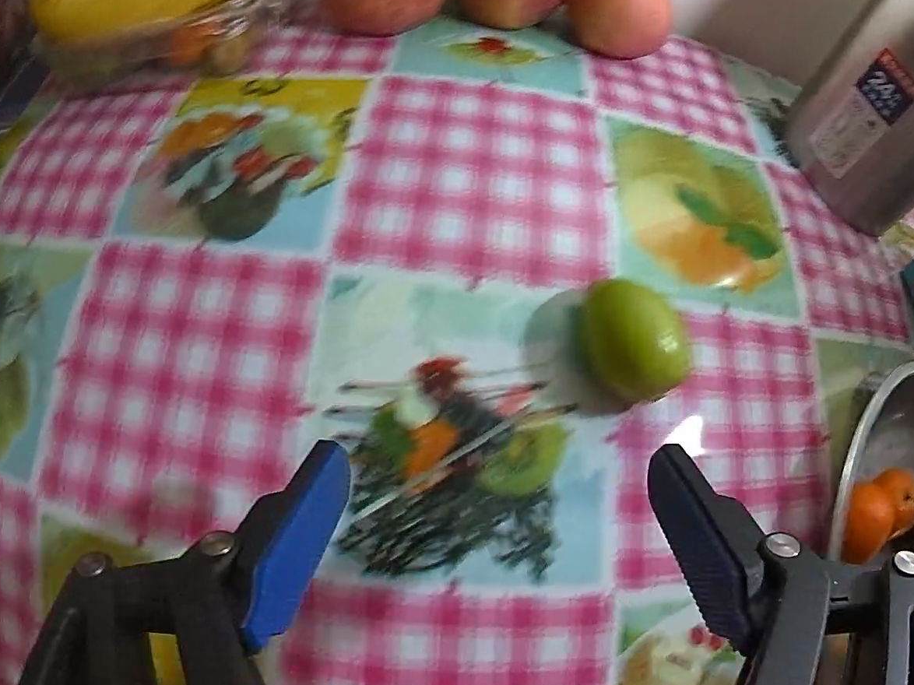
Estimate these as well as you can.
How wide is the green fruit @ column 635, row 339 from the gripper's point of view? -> 4.0 cm
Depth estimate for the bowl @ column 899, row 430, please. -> 20.7 cm
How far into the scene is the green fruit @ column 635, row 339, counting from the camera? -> 16.5 cm
